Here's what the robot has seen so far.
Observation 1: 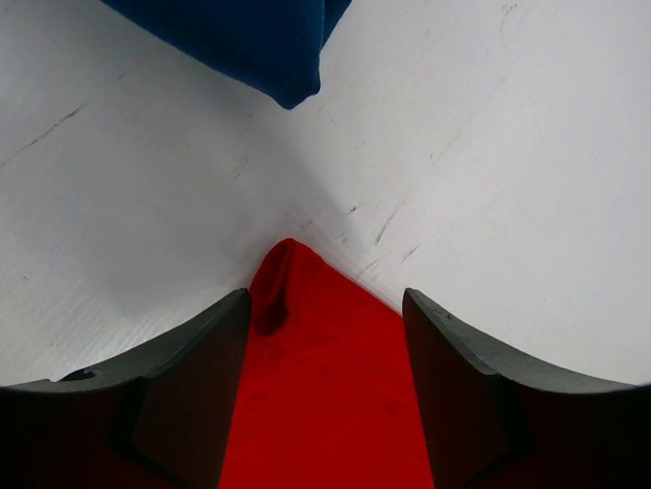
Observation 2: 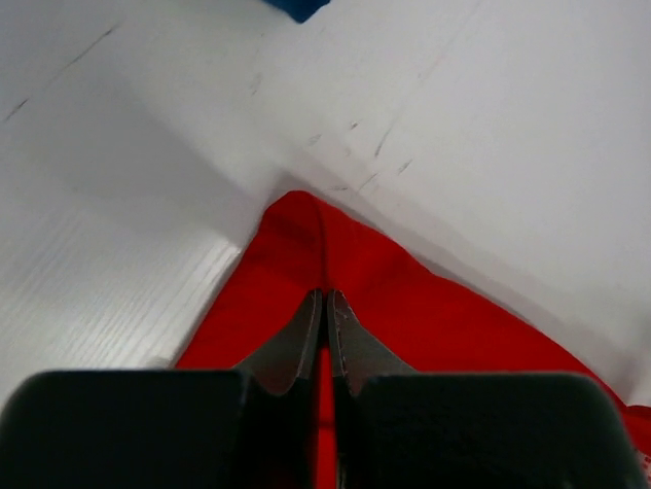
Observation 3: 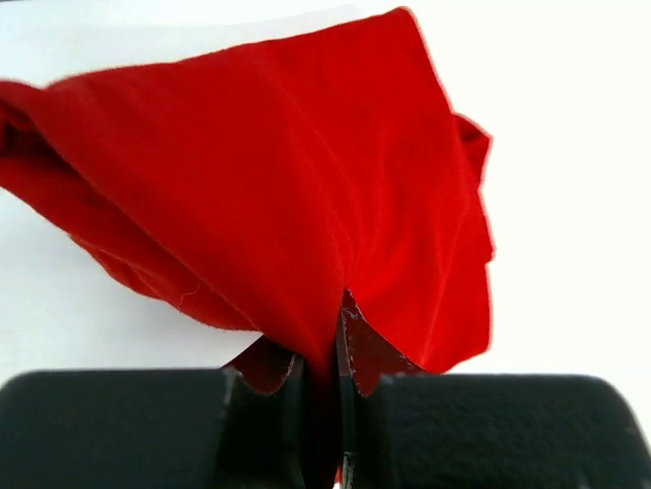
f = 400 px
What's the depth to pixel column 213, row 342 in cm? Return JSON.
{"value_cm": 24.4}
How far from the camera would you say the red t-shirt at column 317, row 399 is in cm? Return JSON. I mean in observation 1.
{"value_cm": 18.9}
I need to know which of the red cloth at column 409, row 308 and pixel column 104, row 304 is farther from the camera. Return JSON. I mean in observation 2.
{"value": "red cloth at column 409, row 308"}
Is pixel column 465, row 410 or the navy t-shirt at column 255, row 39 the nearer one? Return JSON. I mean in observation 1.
{"value": "pixel column 465, row 410"}
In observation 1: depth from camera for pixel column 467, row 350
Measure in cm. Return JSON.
{"value_cm": 8.7}
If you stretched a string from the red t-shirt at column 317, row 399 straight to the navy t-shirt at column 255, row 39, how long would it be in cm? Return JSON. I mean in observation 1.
{"value_cm": 15.2}
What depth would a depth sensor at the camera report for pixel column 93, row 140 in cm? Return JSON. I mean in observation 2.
{"value_cm": 14.7}
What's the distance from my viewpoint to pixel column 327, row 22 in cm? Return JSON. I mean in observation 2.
{"value_cm": 17.5}
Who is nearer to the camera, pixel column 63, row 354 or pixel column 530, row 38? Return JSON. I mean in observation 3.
{"value": "pixel column 63, row 354"}
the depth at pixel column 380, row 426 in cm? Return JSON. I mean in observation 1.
{"value_cm": 21.0}
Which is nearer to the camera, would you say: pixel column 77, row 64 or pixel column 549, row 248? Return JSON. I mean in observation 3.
{"value": "pixel column 77, row 64"}
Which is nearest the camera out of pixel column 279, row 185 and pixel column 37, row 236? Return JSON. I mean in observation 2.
{"value": "pixel column 37, row 236"}
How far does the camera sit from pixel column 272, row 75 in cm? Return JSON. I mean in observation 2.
{"value_cm": 17.1}
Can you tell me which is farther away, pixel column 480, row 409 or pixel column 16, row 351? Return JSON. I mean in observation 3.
{"value": "pixel column 16, row 351"}
